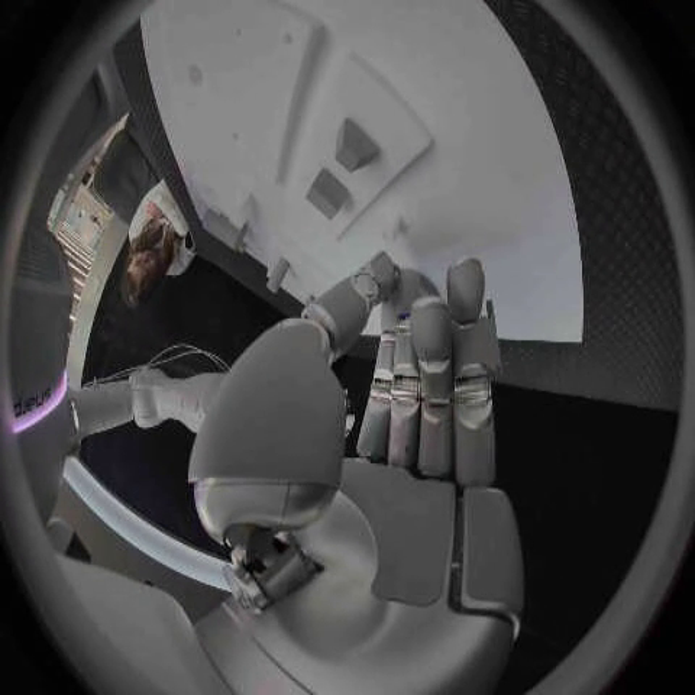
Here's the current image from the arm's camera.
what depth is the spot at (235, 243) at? Around 22.5 cm.
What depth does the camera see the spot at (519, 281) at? Around 10.4 cm.
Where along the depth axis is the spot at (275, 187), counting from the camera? Around 14.3 cm.
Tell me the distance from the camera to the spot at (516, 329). Around 14.1 cm.
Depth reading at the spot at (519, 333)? Around 14.2 cm.
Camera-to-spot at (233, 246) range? Around 22.7 cm.
